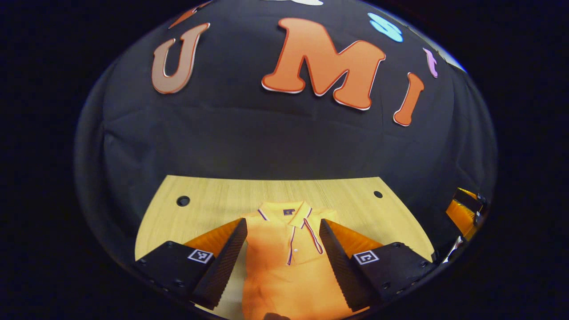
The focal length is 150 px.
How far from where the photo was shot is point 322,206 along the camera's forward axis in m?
0.492

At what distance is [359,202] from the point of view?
1.720 feet

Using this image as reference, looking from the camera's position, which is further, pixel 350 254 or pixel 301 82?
pixel 301 82

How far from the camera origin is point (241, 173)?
1.843 feet

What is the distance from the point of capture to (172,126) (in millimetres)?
384

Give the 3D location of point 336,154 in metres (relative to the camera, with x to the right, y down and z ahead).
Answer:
(0.210, -0.035, 0.543)

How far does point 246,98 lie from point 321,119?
0.248 meters

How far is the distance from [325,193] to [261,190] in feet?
0.861

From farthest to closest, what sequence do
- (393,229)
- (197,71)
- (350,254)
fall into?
(393,229) → (197,71) → (350,254)

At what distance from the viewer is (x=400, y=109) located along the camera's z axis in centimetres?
40.9

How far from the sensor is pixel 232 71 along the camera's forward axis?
0.305 metres

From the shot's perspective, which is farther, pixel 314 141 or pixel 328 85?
pixel 314 141

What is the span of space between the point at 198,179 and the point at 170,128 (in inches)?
10.76

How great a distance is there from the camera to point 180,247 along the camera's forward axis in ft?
0.203

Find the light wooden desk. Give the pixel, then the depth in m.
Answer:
[213,202], 0.450 m

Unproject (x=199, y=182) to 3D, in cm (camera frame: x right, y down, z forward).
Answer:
(-35.9, 9.6, 52.4)

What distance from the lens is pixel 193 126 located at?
40.1cm

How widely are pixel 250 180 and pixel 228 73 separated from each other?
0.467 meters
